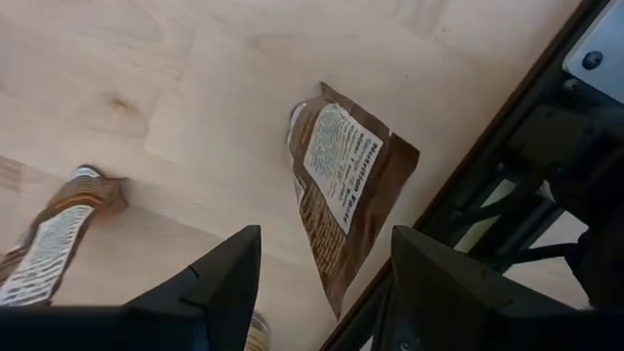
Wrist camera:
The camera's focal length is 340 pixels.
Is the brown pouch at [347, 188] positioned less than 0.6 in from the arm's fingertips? No
